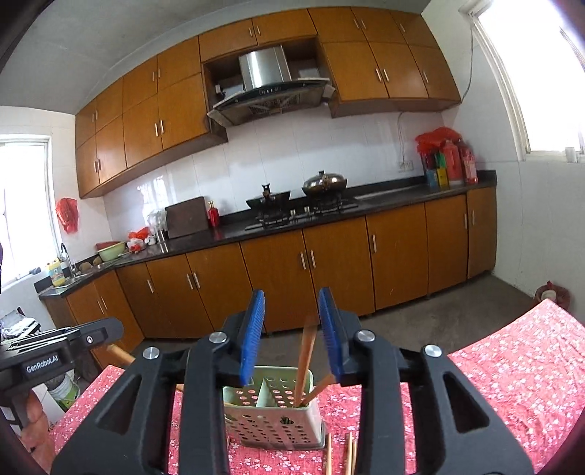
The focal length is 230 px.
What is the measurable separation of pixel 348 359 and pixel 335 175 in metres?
1.450

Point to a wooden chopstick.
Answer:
(305,362)

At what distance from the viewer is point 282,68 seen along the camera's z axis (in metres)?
1.293

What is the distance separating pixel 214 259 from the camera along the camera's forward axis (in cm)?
133.1

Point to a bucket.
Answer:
[64,391]

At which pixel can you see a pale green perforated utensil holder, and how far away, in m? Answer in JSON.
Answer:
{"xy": [271, 417], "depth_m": 0.187}

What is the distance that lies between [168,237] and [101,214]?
995 millimetres

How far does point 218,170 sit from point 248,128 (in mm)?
431

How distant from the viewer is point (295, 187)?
69.93 inches

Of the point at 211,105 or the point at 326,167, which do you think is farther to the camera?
the point at 326,167

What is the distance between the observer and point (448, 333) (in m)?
1.011

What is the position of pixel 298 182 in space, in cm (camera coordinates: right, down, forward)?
(5.4, -43.6, 177.0)

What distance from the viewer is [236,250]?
131.5cm

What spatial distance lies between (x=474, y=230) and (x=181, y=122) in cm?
224.1

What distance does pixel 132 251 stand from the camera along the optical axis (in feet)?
5.533

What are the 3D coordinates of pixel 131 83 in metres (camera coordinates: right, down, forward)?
(-1.400, -1.348, 1.234)

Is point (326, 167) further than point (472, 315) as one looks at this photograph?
Yes

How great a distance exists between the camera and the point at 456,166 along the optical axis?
1317 millimetres

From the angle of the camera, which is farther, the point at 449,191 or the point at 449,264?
the point at 449,264

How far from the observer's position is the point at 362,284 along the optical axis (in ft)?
4.435
